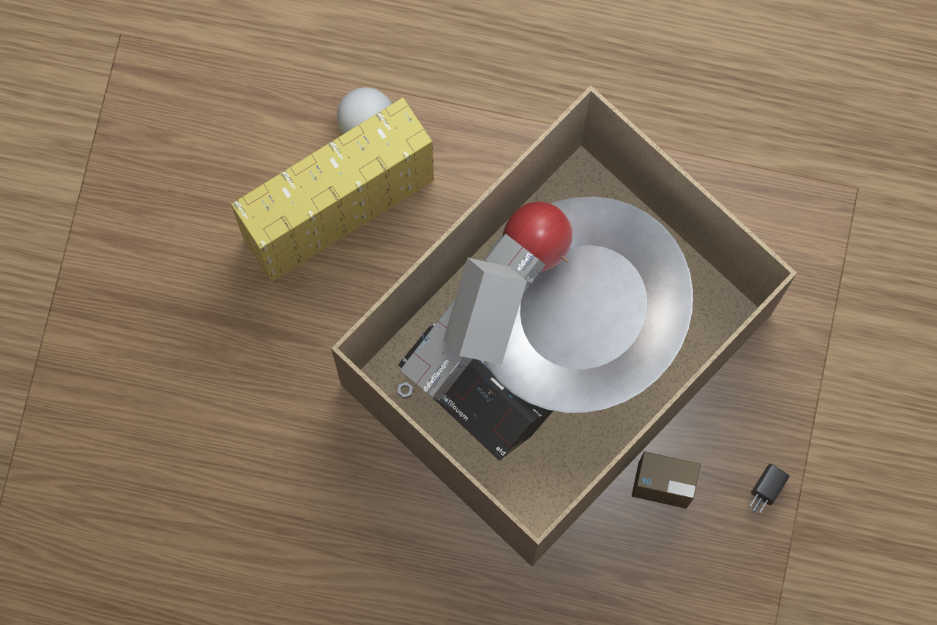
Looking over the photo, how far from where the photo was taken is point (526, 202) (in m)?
2.846

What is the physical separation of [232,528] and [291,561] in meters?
0.077

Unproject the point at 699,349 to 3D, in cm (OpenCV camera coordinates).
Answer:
(26.4, 4.2, 281.2)

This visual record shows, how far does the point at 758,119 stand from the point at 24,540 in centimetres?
146.5

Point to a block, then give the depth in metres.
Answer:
[484, 311], 2.584 metres

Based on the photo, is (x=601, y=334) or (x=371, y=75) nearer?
(x=601, y=334)

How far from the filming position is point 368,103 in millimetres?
2804

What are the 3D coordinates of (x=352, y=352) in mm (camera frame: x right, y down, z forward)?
(-126, 43, 2679)

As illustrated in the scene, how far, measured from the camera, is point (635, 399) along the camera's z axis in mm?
2799

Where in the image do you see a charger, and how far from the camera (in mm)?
[768, 486], 2748 mm

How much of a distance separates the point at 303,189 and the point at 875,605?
4.351 feet

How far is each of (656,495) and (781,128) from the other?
1.153 metres

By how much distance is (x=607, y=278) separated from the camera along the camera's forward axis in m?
2.720

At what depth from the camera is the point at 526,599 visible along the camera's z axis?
9.040 ft

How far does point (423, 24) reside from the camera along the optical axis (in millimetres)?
3773

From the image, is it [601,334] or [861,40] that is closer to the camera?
[601,334]

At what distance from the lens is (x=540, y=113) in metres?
3.745

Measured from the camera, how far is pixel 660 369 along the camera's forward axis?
2661 millimetres

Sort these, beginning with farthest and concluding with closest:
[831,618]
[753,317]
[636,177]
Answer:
1. [831,618]
2. [636,177]
3. [753,317]
